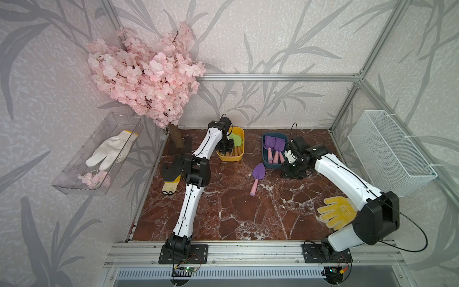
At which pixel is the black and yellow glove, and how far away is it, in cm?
(169, 162), 105.7 cm
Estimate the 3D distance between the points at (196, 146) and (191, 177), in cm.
45.6
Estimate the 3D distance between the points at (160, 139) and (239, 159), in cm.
59.9
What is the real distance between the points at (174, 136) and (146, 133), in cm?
17.9
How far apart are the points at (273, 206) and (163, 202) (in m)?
0.56
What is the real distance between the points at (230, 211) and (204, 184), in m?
0.26
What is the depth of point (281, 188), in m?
0.95
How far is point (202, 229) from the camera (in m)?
0.82
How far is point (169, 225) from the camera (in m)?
0.83
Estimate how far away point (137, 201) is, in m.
0.96
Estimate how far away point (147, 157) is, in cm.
106.3
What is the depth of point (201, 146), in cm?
72.0
